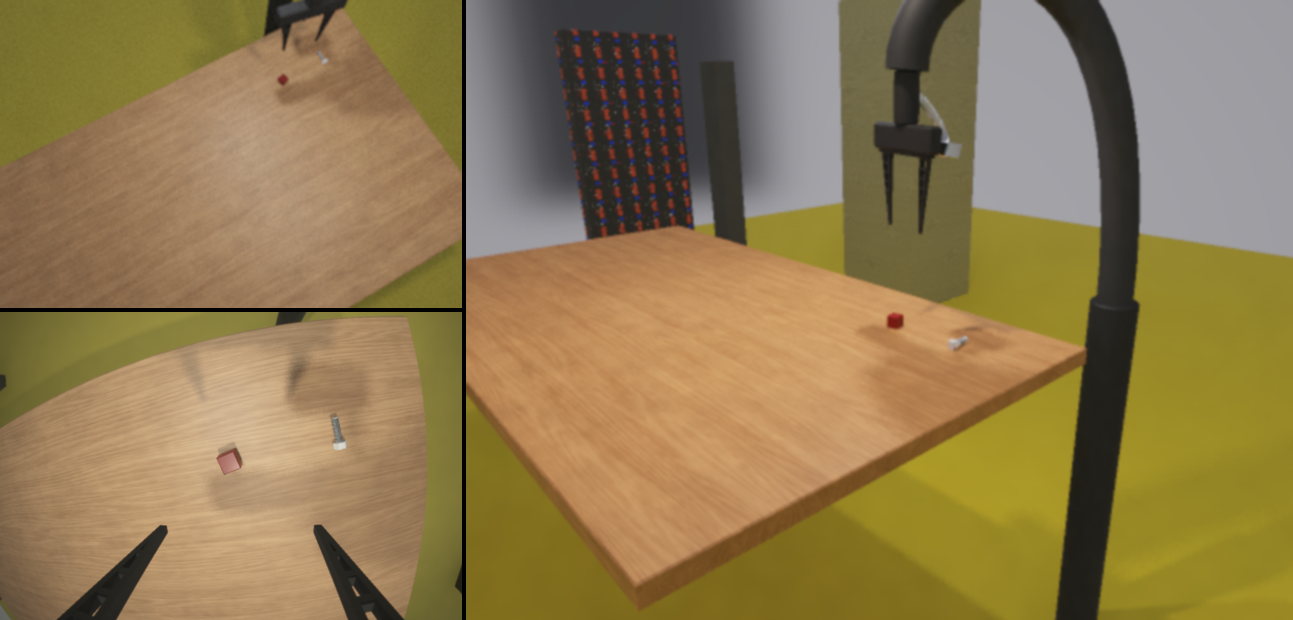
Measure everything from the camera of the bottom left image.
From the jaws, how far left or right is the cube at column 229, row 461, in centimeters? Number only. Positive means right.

-2.2

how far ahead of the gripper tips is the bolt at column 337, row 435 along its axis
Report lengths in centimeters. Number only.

16.8

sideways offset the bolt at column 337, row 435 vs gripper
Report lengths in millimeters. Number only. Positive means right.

110

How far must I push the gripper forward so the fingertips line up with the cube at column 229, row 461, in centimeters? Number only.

15.7

